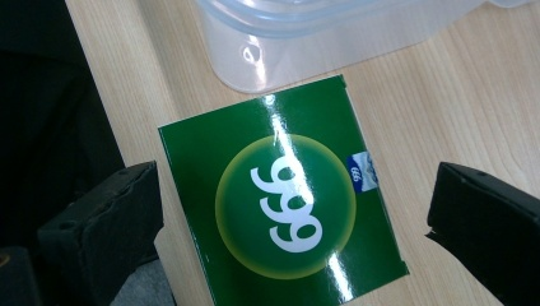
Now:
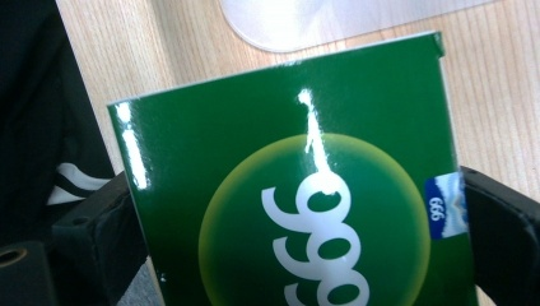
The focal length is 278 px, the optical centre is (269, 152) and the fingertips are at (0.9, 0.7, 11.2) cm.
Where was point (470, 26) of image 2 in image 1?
[388, 65]
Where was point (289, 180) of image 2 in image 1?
[265, 162]
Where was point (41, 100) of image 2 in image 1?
[59, 147]
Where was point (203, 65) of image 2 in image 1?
[199, 106]
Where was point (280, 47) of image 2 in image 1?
[255, 89]
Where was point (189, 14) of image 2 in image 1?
[187, 71]
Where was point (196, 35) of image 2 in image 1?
[194, 85]
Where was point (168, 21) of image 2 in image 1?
[173, 77]
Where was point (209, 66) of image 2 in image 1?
[204, 107]
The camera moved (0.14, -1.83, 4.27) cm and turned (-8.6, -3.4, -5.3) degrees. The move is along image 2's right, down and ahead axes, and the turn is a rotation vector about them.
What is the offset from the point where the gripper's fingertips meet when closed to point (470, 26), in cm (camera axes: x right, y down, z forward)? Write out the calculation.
Same point in image 1: (388, 65)
Lens distortion: small
Without the rotation = (388, 65) rotated by (8.6, 3.4, 5.3) degrees = (426, 27)
Parallax in x = 426 - 470 = -44 px
Pixels from centre = 426 - 269 = 157 px
Depth = (focal length · move right - pixels from centre · move ahead) / parallax = (278 · 0.14 - 157 · 4.27) / (-44) = (38.92 - 670.39) / (-44) = -631.47 / (-44) = 14.4 cm
Right of the camera ≈ 10.6 cm
Down from the camera ≈ -6.6 cm
From the fingertips = (right, down, depth) - fingertips = (10.6, -6.6, 14.4) - (0.9, 0.7, 11.2) = (9.7, -7.3, 3.2) cm
Between the fingers? no
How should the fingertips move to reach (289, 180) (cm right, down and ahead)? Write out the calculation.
Same point in image 1: (265, 162)
Lens distortion: small
Without the rotation = (265, 162) rotated by (8.6, 3.4, 5.3) degrees = (283, 121)
Parallax in y = 121 - 180 = -59 px
Pixels from centre = 121 - 152 = -31 px
Depth = (focal length · move down - pixels from centre · move ahead) / parallax = (278 · (-1.83) - (-31) · 4.27) / (-59) = (-508.74 - (-132.37)) / (-59) = -376.37 / (-59) = 6.4 cm
Right of the camera = (x - centre x) · depth / focal length = (289 - 269) · 6.4 / 278 = 0.5 cm
Down from the camera = (y - centre y) · depth / focal length = (180 - 152) · 6.4 / 278 = 0.6 cm
From the fingertips = (right, down, depth) - fingertips = (0.5, 0.6, 6.4) - (0.9, 0.7, 11.2) = (-0.4, -0.1, -4.8) cm
Between the fingers? maybe
